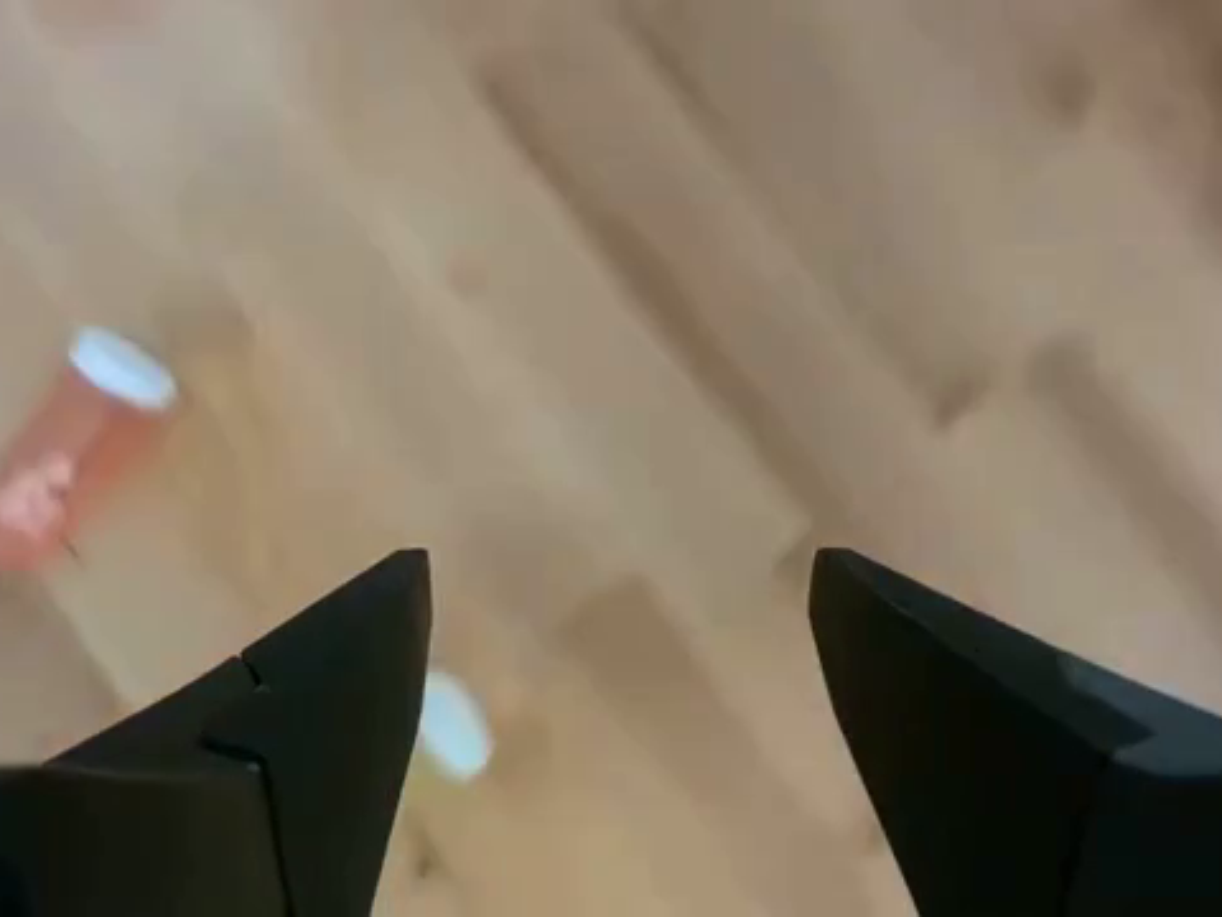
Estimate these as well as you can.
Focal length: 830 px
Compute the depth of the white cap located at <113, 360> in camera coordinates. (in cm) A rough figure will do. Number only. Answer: 21
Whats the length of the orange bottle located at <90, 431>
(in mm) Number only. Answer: 69
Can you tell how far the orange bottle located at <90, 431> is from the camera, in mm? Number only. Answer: 214
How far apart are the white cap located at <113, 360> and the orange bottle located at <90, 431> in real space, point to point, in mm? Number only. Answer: 22
